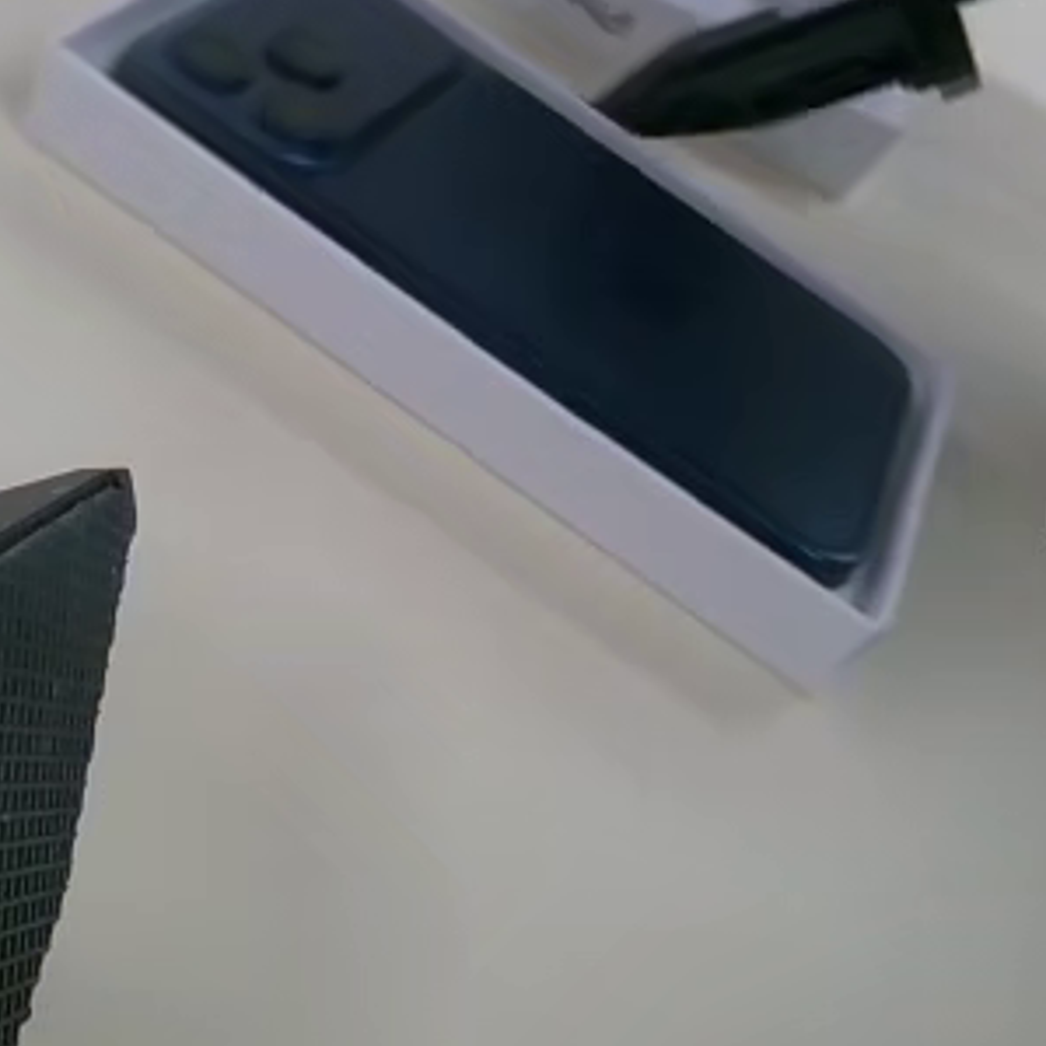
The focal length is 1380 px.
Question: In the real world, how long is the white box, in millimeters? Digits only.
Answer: 166

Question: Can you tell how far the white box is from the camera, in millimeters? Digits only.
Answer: 231

